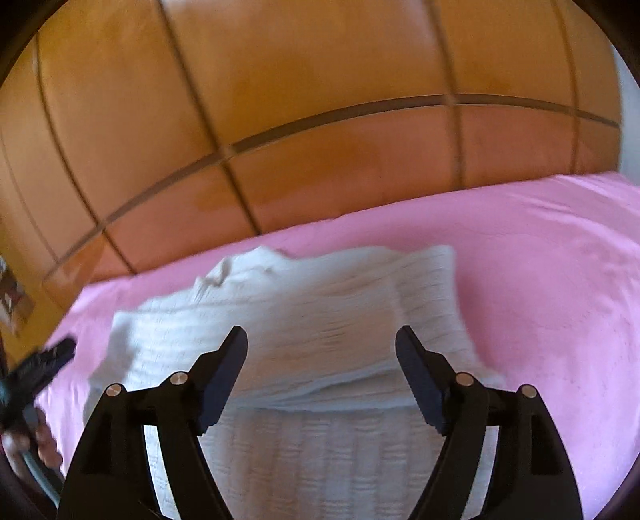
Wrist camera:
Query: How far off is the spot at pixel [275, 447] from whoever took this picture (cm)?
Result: 15.2 centimeters
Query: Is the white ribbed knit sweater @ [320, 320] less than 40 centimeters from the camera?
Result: Yes
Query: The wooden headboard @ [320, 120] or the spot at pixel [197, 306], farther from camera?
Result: The wooden headboard @ [320, 120]
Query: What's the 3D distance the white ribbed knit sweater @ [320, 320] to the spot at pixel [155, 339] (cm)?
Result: 22.9 centimeters
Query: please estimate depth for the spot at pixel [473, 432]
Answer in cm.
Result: 4.7 centimeters
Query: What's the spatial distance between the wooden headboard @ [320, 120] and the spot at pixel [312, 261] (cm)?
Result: 23.2 centimeters
